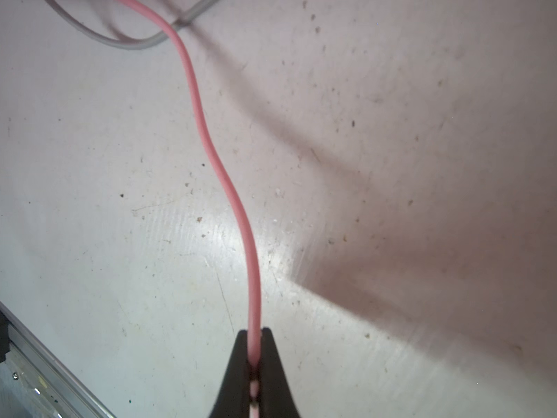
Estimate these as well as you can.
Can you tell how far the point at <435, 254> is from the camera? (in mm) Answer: 100
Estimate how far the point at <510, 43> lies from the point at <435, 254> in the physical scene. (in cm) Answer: 6.9
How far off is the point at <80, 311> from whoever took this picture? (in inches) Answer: 7.9
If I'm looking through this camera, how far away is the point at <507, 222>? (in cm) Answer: 9.1
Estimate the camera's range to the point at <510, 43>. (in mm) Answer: 82
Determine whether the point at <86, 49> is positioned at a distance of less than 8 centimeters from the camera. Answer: No
